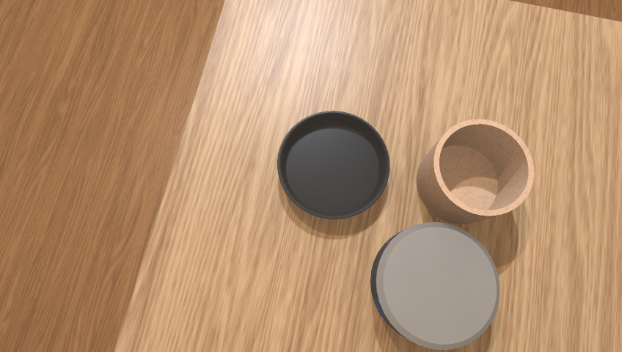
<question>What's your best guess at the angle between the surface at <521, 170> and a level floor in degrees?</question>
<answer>90°</answer>
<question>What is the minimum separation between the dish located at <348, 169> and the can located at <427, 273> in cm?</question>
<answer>2.7 centimetres</answer>
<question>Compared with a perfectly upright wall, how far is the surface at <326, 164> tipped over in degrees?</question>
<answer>90°</answer>
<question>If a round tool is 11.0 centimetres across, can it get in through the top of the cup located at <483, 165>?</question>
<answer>no</answer>
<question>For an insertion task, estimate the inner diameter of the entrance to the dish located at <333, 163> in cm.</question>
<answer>8.4 centimetres</answer>
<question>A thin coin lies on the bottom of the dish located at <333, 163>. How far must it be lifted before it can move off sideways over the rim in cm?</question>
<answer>1.2 centimetres</answer>
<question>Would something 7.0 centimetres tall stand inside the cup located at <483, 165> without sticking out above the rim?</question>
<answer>no</answer>
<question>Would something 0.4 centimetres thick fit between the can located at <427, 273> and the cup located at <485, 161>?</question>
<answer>yes</answer>
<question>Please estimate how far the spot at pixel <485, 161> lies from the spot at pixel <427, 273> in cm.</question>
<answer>11.1 centimetres</answer>
